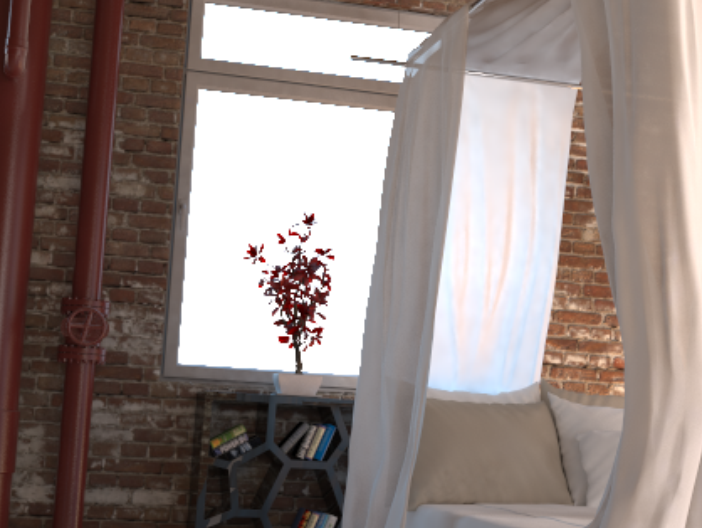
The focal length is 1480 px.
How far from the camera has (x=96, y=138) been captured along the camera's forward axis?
631 cm

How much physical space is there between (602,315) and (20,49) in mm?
2906

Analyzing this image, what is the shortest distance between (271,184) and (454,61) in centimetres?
212

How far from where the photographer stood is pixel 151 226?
658 cm

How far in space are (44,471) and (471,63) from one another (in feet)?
8.28

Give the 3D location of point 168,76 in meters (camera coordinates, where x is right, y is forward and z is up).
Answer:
(-0.80, 6.65, 0.83)

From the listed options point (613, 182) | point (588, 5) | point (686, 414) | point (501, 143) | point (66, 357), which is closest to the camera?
point (686, 414)

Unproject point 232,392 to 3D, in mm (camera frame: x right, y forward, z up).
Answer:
(-492, 6285, -543)

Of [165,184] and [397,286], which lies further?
[165,184]

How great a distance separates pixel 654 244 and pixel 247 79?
374 cm

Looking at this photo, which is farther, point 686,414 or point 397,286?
point 397,286

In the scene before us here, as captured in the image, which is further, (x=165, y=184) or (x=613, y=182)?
(x=165, y=184)

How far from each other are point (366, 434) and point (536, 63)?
1531 millimetres

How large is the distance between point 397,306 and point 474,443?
548mm

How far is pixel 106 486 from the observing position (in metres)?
6.42

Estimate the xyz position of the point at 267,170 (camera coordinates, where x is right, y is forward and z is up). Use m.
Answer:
(-0.37, 6.80, 0.42)

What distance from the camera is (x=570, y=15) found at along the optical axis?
5.36m

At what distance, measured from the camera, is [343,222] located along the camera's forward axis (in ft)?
22.5

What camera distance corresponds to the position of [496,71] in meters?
5.60

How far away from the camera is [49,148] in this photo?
6510mm

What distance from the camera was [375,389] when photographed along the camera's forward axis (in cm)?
534

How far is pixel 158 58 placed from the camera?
6.65 m

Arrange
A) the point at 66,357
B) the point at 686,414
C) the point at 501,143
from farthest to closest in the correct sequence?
the point at 66,357 > the point at 501,143 > the point at 686,414
